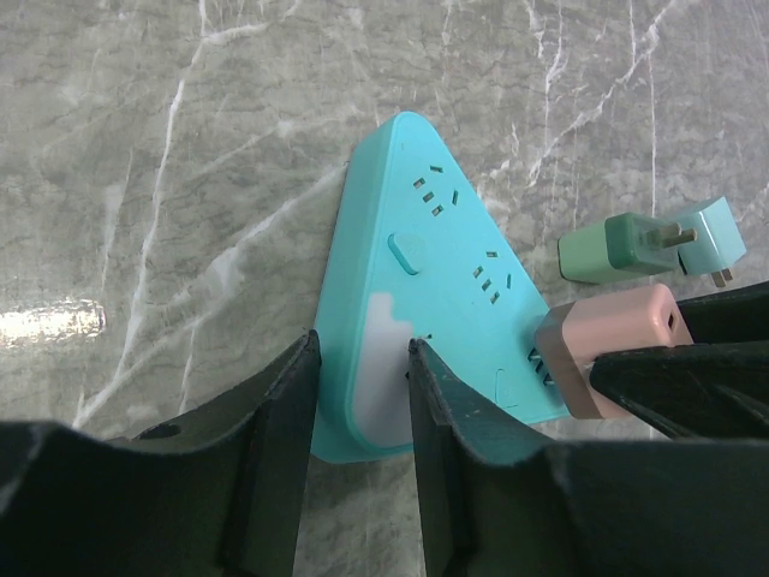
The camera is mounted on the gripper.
State whether the power strip appears left or right of the gripper.

The power strip is positioned to the gripper's right.

State whether the small teal plug at (716, 249) appears left or right of the gripper.

The small teal plug at (716, 249) is positioned to the gripper's right.

State whether the green plug at (631, 245) appears left or right of the gripper.

The green plug at (631, 245) is positioned to the gripper's right.

